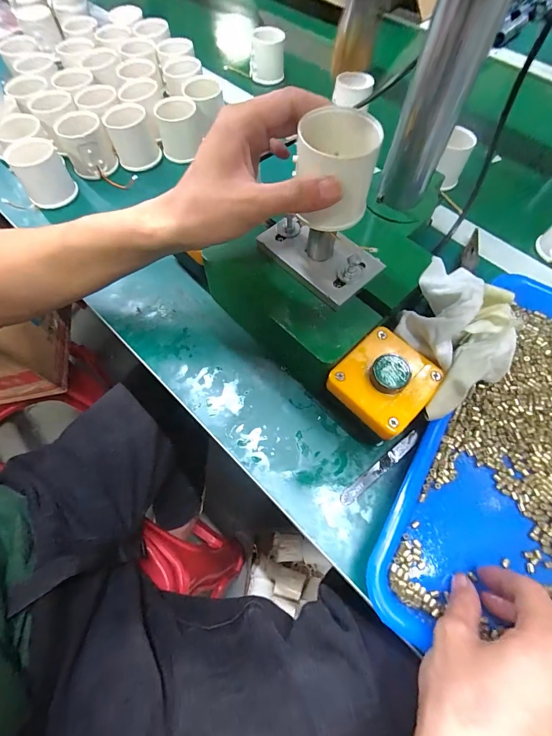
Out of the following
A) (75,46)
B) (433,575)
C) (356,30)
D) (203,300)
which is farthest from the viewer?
(75,46)

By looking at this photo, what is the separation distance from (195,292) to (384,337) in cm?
20.3

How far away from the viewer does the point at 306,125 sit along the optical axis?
0.21 m

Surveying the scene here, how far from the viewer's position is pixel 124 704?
0.843 feet

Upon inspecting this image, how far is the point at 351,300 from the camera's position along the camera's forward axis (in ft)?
0.89

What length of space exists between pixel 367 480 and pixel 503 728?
5.67 inches

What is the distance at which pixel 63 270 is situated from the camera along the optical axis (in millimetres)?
266

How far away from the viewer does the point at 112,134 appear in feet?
1.41

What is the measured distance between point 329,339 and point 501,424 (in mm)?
169

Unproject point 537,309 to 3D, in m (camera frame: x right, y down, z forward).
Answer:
(0.263, -0.058, 0.334)

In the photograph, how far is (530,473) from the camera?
0.886 ft

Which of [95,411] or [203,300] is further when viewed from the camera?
[95,411]

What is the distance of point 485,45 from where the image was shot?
0.22 m

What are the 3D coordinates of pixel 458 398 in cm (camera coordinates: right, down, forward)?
(13.6, 2.3, 24.8)

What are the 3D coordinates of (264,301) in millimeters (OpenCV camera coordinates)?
(-11, -66, 325)

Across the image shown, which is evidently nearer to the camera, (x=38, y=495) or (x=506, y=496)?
(x=506, y=496)

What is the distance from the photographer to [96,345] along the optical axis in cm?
120.3

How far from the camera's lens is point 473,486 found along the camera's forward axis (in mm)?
269

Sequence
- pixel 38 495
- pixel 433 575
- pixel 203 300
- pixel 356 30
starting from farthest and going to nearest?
pixel 38 495 → pixel 203 300 → pixel 433 575 → pixel 356 30

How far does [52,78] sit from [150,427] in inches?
18.84

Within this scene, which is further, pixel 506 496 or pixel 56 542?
pixel 56 542

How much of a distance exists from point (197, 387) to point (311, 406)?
0.11m

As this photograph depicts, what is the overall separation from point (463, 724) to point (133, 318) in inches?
14.44
